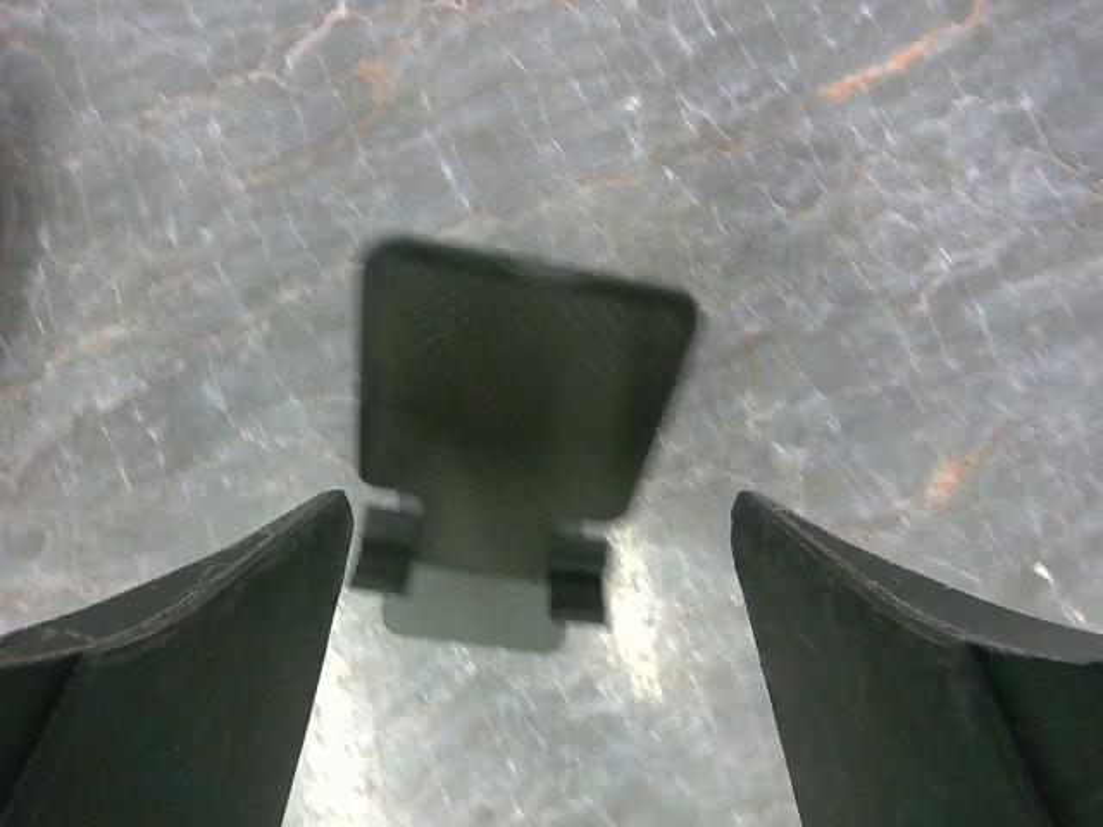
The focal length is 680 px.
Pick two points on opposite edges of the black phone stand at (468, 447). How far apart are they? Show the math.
True span ≈ 5.8 cm
Endpoints: (359, 428), (639, 477)
Span in pixels = √((639 - 359)² + (477 - 428)²) = 284 px
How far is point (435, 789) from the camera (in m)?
0.257
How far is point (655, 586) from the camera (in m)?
0.266
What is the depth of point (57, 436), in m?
0.253
